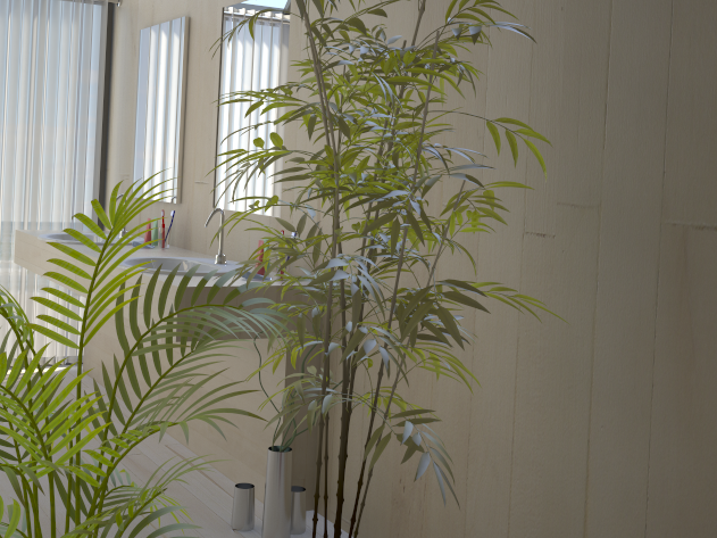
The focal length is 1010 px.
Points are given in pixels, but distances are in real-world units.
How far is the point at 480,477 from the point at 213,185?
6.69ft

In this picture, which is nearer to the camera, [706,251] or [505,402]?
[706,251]

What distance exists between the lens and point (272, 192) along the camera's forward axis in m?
3.82

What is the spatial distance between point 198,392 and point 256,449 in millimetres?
564

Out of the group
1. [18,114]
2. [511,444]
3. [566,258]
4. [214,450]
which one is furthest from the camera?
[18,114]

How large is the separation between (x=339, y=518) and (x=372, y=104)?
933 mm

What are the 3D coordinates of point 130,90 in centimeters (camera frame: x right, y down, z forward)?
(-123, -96, 529)

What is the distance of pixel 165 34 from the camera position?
4.77 metres

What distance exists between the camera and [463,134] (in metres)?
2.79

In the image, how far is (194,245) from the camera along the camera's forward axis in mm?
4486

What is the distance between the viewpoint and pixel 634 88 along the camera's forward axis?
225 cm

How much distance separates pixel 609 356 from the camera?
2.34 m

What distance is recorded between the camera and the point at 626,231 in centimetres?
228

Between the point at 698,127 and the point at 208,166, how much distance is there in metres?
2.64

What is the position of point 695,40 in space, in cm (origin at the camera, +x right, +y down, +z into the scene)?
(70, -48, 210)

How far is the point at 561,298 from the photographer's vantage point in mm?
2465

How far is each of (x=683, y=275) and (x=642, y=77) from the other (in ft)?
1.46

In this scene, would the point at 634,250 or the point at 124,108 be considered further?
the point at 124,108

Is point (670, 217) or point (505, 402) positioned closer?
point (670, 217)

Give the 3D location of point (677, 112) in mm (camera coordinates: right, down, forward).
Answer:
(677, -334, 2146)

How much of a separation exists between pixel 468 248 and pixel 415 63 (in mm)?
799

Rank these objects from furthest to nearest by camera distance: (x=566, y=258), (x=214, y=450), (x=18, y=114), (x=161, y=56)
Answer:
(x=18, y=114) > (x=161, y=56) > (x=214, y=450) > (x=566, y=258)

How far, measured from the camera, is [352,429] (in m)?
3.31
